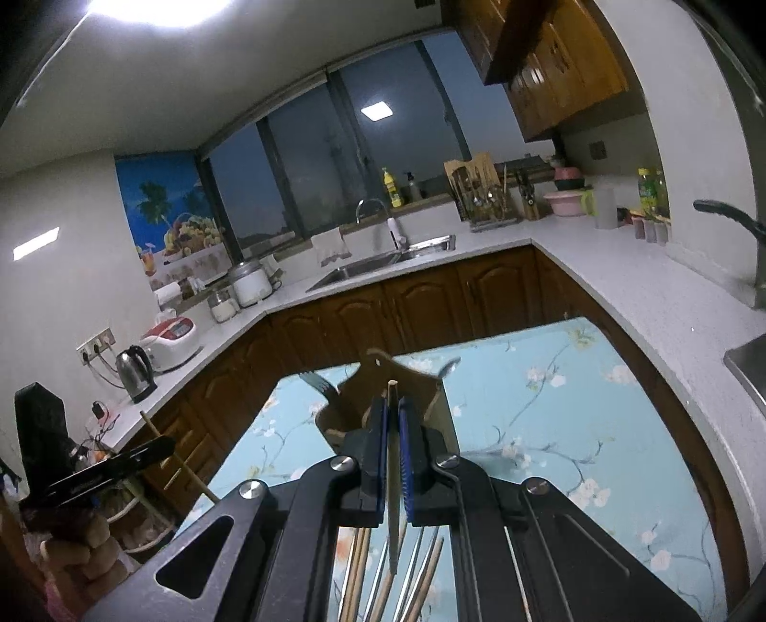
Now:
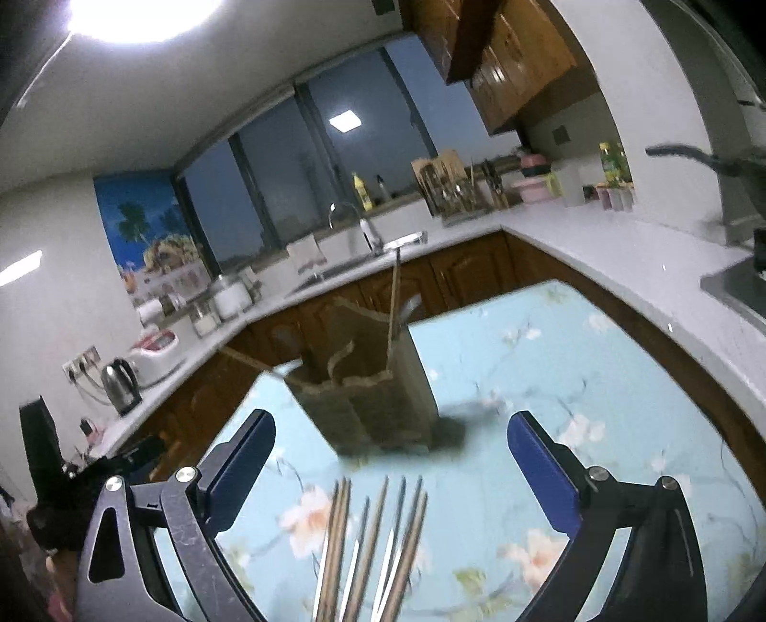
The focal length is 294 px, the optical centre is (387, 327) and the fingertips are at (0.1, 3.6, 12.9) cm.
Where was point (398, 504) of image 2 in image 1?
[416, 542]
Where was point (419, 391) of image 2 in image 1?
[444, 434]
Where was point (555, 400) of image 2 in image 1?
[570, 459]
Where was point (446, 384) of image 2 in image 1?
[470, 426]
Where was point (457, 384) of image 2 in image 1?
[480, 427]
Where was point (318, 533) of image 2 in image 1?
[339, 562]
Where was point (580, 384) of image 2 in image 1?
[596, 445]
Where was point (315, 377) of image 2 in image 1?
[346, 425]
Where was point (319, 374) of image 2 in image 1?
[350, 423]
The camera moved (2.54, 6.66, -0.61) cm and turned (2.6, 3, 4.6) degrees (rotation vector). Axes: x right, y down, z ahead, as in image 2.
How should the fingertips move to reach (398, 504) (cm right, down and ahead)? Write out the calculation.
Match in image 1: (416, 542)
Lens distortion: too large to triangulate
Estimated depth ≈ 24.1 cm
Right of the camera ≈ 1.0 cm
Down from the camera ≈ 16.8 cm
Offset = (right, down, depth) - fingertips = (1.0, 16.8, 24.1) - (0.1, 3.6, 12.9) = (0.9, 13.2, 11.2) cm
Between the fingers? no
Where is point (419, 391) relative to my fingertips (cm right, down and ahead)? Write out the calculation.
Match in image 1: (444, 434)
Lens distortion: too large to triangulate
Estimated depth ≈ 29.0 cm
Right of the camera ≈ 3.2 cm
Down from the camera ≈ 6.5 cm
Offset = (right, down, depth) - fingertips = (3.2, 6.5, 29.0) - (0.1, 3.6, 12.9) = (3.1, 2.9, 16.1) cm
Between the fingers? no
